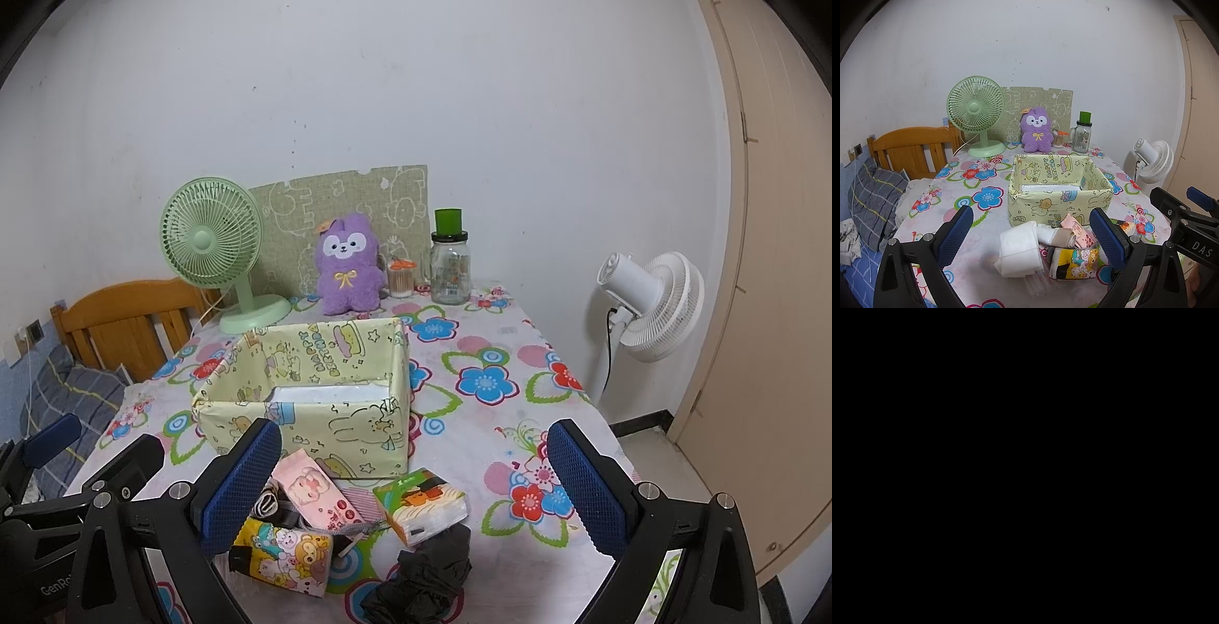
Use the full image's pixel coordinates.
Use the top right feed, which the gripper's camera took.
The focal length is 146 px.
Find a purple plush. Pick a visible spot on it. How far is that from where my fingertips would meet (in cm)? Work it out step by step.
Where the fingertips would meet: pixel (1030, 203), depth ≈ 13.1 cm
Purple plush: pixel (1035, 129), depth ≈ 60.9 cm
Ahead = object depth − fingertip depth = 60.9 − 13.1 = 47.8 cm
Right of the fingertips ≈ 2.1 cm
Down from the fingertips ≈ -19.0 cm
Distance = √(ahead² + right² + down²) = √(47.8² + 2.1² + (-19.0)²) = 51.5 cm
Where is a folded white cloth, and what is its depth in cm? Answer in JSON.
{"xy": [1018, 251], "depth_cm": 19.2}
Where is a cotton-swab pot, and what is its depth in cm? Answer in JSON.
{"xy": [1058, 138], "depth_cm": 66.5}
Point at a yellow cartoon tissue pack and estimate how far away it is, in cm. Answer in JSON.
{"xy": [1075, 263], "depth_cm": 16.7}
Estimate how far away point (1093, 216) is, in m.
0.102
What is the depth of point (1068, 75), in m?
0.605
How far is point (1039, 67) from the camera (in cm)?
58.3
